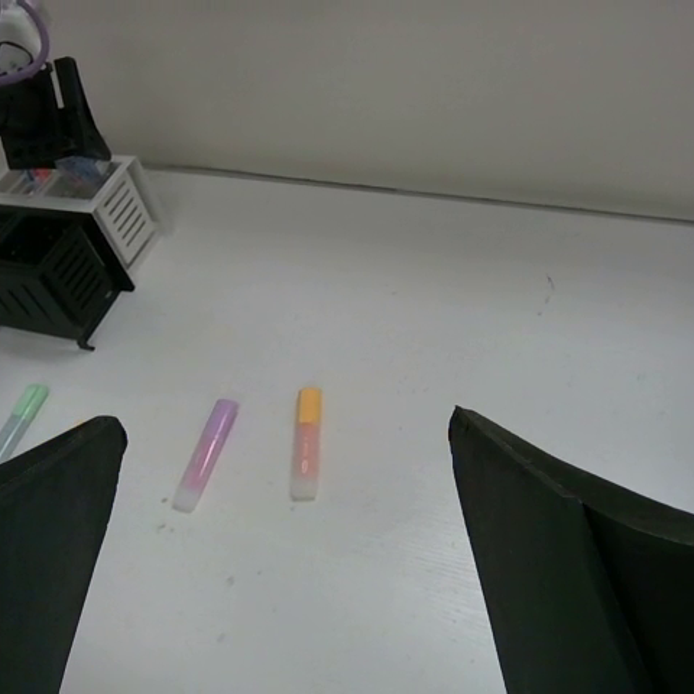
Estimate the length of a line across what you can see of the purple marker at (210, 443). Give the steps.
True span ≈ 12.5 cm
Opposite edges: (180, 511), (230, 399)
Apparent span = sqrt((230 - 180)^2 + (511 - 399)^2) = 123 px
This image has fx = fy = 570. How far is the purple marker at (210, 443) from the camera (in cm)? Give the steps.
Depth = focal length * true span / apparent span = 570 * 12.5 / 123 = 57.9 cm
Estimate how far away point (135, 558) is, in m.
0.527
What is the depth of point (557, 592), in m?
0.086
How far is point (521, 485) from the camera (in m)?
0.099
